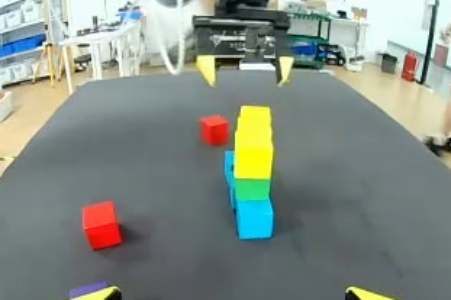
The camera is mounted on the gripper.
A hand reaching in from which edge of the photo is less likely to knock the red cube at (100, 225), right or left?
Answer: right
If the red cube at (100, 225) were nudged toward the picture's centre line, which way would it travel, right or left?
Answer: right
